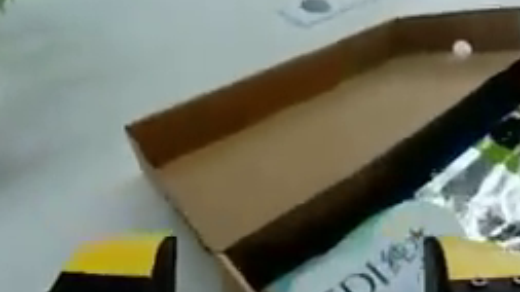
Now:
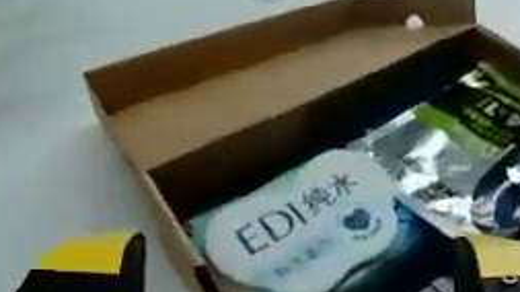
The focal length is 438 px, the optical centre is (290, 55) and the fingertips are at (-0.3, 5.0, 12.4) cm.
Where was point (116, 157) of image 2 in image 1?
[167, 212]
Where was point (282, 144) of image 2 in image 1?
[350, 197]
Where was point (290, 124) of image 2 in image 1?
[356, 173]
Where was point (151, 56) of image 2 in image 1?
[194, 103]
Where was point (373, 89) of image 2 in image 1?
[436, 130]
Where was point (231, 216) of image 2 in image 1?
[310, 282]
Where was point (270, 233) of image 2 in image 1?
out of view
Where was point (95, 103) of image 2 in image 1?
[139, 156]
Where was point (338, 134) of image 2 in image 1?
[406, 182]
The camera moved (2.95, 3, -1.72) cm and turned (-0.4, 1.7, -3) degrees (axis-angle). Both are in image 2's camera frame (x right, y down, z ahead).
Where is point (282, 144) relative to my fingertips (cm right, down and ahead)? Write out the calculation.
Match in image 1: (350, 197)
Lens distortion: too large to triangulate
Depth ≈ 26.0 cm
Right of the camera = (x - centre x) * depth / focal length = (282 - 290) * 26.0 / 438 = -0.5 cm
Down from the camera = (y - centre y) * depth / focal length = (144 - 55) * 26.0 / 438 = 5.3 cm
Offset = (right, down, depth) - fingertips = (-0.5, 5.3, 26.0) - (-0.3, 5.0, 12.4) = (-0.2, 0.3, 13.6) cm
Between the fingers? no
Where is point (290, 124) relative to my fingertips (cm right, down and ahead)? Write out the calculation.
Match in image 1: (356, 173)
Lens distortion: too large to triangulate
Depth ≈ 25.9 cm
Right of the camera = (x - centre x) * depth / focal length = (290 - 290) * 25.9 / 438 = 0.0 cm
Down from the camera = (y - centre y) * depth / focal length = (124 - 55) * 25.9 / 438 = 4.1 cm
Offset = (right, down, depth) - fingertips = (0.0, 4.1, 25.9) - (-0.3, 5.0, 12.4) = (0.3, -0.9, 13.5) cm
Between the fingers? no
